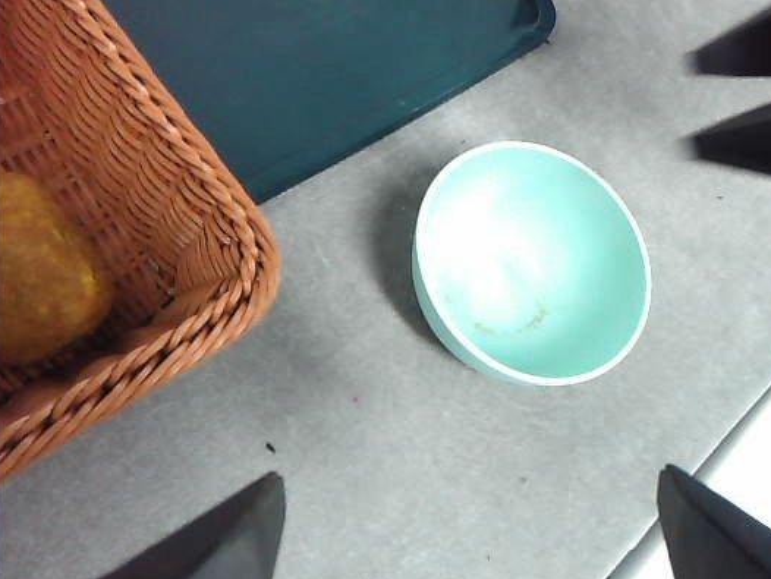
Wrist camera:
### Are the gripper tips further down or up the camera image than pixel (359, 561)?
Up

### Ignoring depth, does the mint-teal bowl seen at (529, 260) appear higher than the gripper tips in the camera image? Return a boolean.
True

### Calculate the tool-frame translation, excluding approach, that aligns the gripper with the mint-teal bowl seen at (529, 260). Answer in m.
right by 0.030, down by 0.024

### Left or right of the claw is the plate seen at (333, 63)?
left

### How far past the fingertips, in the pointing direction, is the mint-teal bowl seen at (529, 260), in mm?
258

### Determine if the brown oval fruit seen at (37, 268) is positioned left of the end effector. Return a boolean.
True

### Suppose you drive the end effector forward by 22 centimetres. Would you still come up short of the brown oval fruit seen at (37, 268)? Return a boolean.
False

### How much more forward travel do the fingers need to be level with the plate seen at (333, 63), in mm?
279

